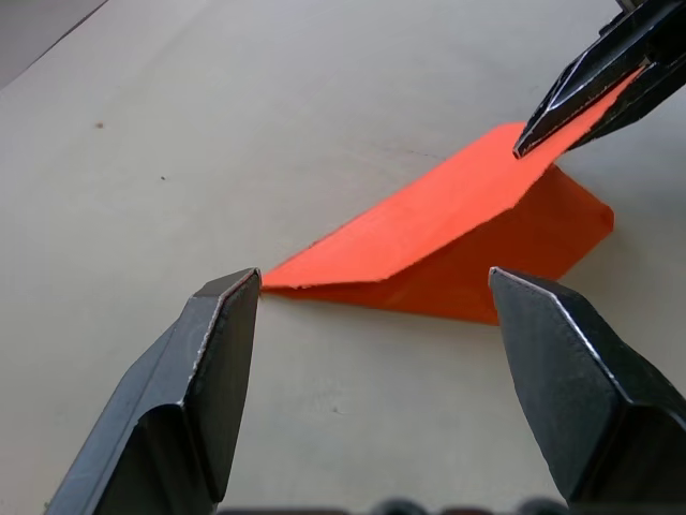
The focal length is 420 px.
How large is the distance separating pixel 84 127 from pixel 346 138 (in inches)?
5.26

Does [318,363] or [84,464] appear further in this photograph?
[318,363]

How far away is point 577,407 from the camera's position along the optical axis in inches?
2.68

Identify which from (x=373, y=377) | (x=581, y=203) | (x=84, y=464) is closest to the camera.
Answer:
(x=84, y=464)

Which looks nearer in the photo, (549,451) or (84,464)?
(84,464)

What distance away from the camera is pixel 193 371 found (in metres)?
0.062

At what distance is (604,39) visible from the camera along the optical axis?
0.514ft

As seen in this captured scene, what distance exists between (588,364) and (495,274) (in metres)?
0.038

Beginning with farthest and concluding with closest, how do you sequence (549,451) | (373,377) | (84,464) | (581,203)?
(581,203)
(373,377)
(549,451)
(84,464)

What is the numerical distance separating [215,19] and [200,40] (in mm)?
22

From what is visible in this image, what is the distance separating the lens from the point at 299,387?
14.6 centimetres

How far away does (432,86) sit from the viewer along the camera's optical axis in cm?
23.2

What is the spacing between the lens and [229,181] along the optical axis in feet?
0.639

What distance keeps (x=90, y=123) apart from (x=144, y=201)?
0.210ft

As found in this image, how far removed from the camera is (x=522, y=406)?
0.087 m

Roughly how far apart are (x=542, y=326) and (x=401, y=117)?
164 mm

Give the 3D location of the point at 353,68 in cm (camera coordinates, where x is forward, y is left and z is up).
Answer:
(23.9, -0.6, 10.7)

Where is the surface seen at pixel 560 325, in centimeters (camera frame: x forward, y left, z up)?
(7.3, -3.8, -1.2)

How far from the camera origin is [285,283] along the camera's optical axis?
0.165 metres

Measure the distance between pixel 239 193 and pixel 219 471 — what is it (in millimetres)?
141

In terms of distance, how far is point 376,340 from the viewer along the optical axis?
15.6cm

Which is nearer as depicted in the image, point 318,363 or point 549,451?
point 549,451

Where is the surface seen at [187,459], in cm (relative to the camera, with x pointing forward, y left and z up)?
(6.3, 2.3, -3.0)
